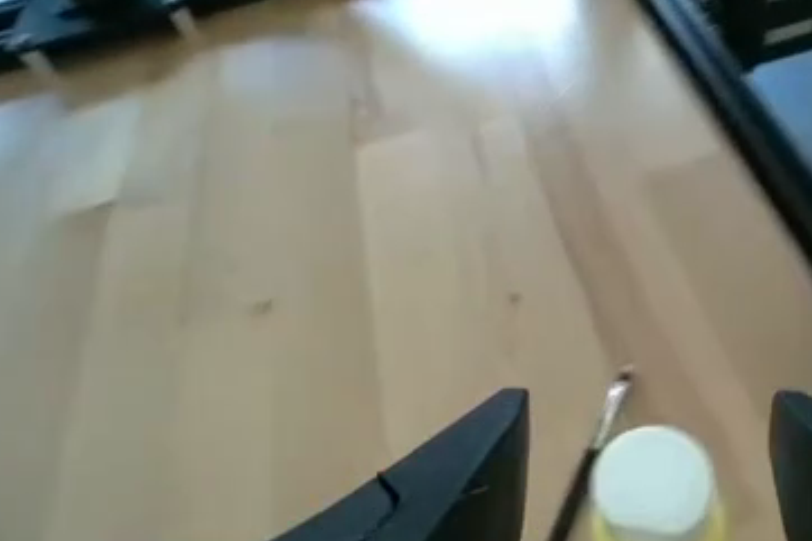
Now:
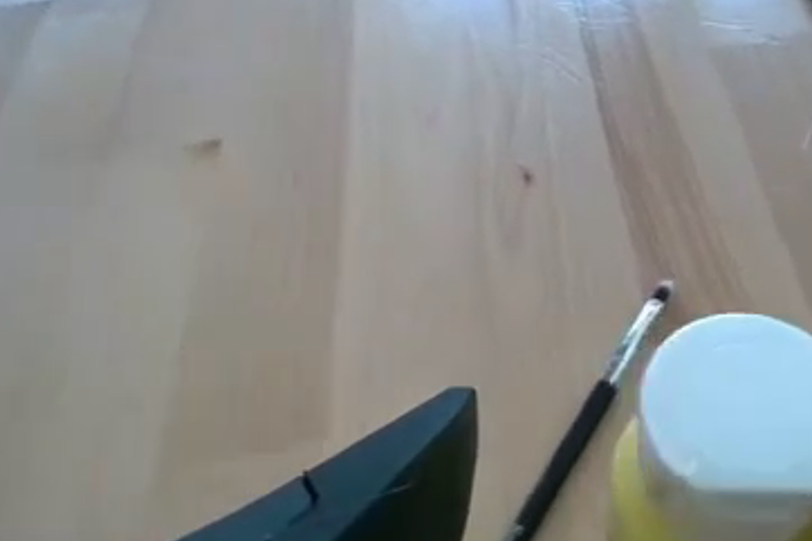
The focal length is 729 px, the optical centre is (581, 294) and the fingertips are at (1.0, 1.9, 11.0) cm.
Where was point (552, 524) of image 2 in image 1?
out of view
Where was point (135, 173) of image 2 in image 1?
[209, 336]
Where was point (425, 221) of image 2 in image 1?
[439, 344]
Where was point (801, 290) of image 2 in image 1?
[725, 355]
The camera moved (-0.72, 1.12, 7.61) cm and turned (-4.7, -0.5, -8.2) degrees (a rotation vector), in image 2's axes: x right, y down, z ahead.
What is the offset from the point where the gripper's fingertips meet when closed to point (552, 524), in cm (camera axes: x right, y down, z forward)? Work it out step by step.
Same point in image 1: out of view, so can't triangulate
Depth by eye ≈ 18.2 cm
Right of the camera = (x − centre x) × depth / focal length = (552 − 581) × 18.2 / 729 = -0.7 cm
Down from the camera = (y − centre y) × depth / focal length = (524 − 294) × 18.2 / 729 = 5.7 cm
From the fingertips = (right, down, depth) − fingertips = (-0.7, 5.7, 18.2) − (1.0, 1.9, 11.0) = (-1.7, 3.8, 7.2) cm
Is that point where the fingertips would close? no
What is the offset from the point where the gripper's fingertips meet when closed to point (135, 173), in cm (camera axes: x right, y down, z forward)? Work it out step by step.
Same point in image 1: (209, 336)
Lens distortion: small
With the camera's turn undone = (209, 336) rotated by (4.7, 0.5, 8.2) degrees = (218, 223)
Shift in x = 218 − 135 = 83 px
Pixels from centre = 218 − 581 = -363 px
Depth = (focal length × move right − pixels from centre × move ahead) / shift = (729 × (-0.72) − (-363) × 7.61) / 83 = (-524.88 − (-2762.43)) / 83 = 2237.55 / 83 = 27.0 cm
Right of the camera ≈ -16.7 cm
Down from the camera ≈ -4.5 cm
From the fingertips = (right, down, depth) − fingertips = (-16.7, -4.5, 27.0) − (1.0, 1.9, 11.0) = (-17.7, -6.4, 16.0) cm
Is that point where the fingertips would close? no
